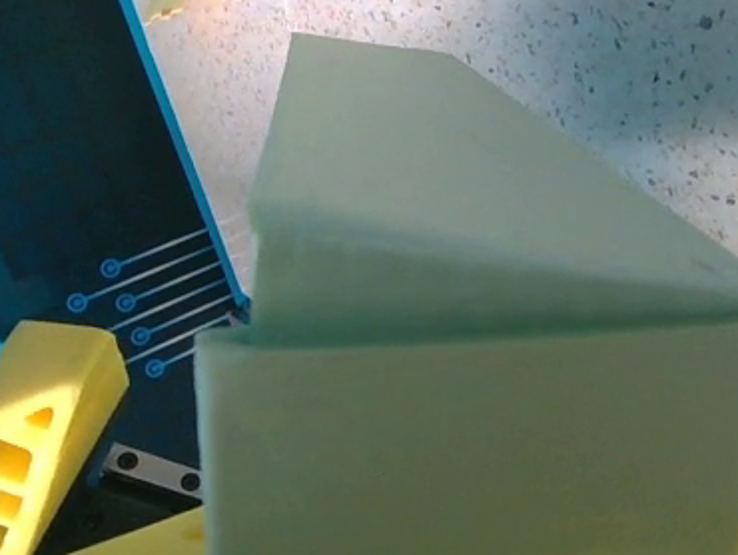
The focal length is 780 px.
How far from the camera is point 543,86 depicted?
24.2cm

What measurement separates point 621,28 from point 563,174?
151 mm

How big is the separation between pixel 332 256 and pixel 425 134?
0.033 m

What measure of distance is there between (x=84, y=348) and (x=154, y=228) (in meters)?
0.615

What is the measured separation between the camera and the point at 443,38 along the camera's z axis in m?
0.280

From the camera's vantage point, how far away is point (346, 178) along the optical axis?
0.060 metres

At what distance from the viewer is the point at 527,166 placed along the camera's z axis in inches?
2.89

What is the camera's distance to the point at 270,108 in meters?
0.467

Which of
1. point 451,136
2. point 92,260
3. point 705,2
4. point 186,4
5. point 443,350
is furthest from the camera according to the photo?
point 92,260

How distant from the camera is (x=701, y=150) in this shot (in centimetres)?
19.7

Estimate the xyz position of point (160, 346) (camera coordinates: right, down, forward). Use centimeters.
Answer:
(-20.2, 6.6, 79.5)

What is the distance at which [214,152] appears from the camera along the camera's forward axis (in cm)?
61.6

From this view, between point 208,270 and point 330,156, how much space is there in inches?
29.68

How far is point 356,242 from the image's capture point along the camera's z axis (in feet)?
0.165

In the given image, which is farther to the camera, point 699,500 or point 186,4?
point 186,4

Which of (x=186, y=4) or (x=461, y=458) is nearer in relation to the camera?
(x=461, y=458)

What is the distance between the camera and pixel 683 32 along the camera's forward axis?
0.186 metres

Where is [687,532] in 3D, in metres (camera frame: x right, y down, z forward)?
(0.023, 0.019, 0.056)

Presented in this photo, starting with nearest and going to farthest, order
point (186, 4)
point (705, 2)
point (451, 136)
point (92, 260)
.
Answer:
point (451, 136), point (705, 2), point (186, 4), point (92, 260)

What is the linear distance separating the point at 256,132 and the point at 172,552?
1.480ft

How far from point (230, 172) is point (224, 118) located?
53 millimetres

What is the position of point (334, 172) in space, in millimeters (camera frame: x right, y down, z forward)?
(-3, -8, 62)
